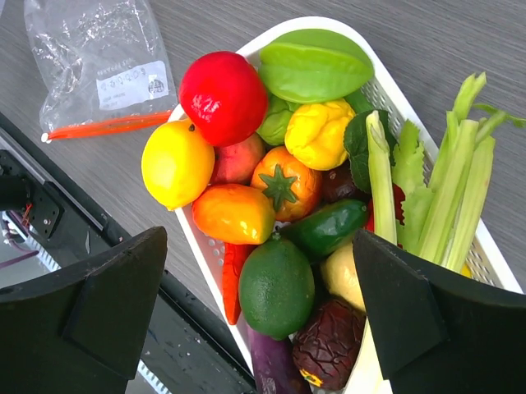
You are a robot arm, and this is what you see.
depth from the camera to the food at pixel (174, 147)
I'd say 28.8 cm.
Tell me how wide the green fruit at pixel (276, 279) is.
Just about 7.1 cm.
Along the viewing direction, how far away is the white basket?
Approximately 22.9 cm.
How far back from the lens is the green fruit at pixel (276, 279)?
That's 26.2 cm.
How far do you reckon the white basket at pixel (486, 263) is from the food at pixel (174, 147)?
~26.4 cm
